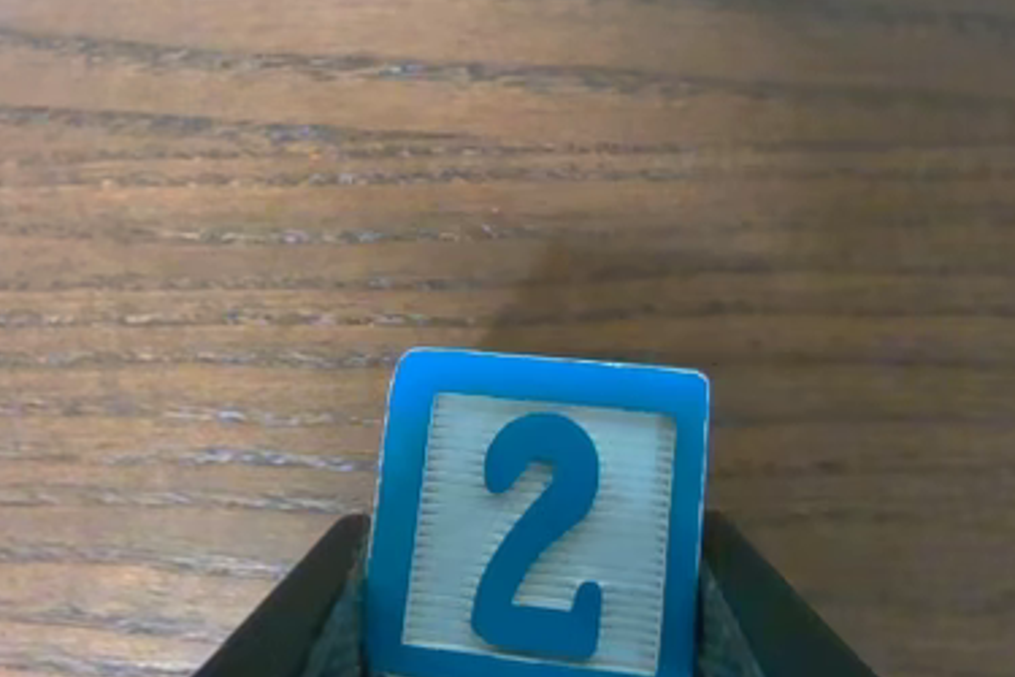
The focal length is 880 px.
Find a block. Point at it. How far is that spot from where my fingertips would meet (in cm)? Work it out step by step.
Where the fingertips would meet: pixel (515, 584), depth ≈ 9.5 cm
Block: pixel (539, 496), depth ≈ 8.2 cm
Ahead = object depth - fingertip depth = 8.2 - 9.5 = -1.3 cm
Right of the fingertips ≈ 0.2 cm
Down from the fingertips ≈ -1.3 cm
Distance = √(ahead² + right² + down²) = √((-1.3)² + 0.2² + (-1.3)²) = 1.8 cm
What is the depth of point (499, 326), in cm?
11.4
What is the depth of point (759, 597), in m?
0.073
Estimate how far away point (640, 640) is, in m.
0.079
